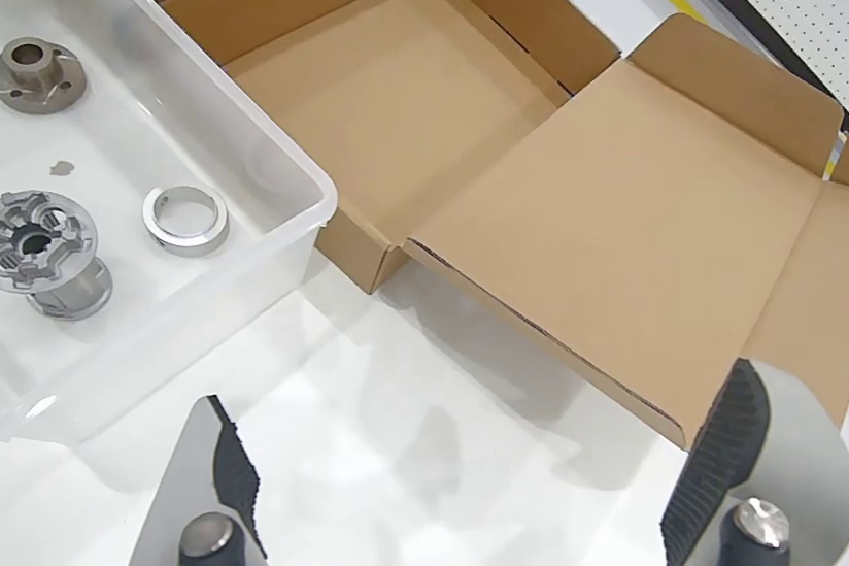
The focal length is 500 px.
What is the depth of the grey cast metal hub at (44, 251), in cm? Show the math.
True span ≈ 5.4 cm
Endpoints: (22, 294), (72, 200)
Span in the image = √((72 − 22)² + (294 − 200)²) = 106 px
Depth = focal length × true span ÷ span in the image = 500 × 5.4 ÷ 106 = 25.5 cm
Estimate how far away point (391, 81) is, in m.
0.413
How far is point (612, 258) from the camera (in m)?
0.338
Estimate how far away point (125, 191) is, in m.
0.312
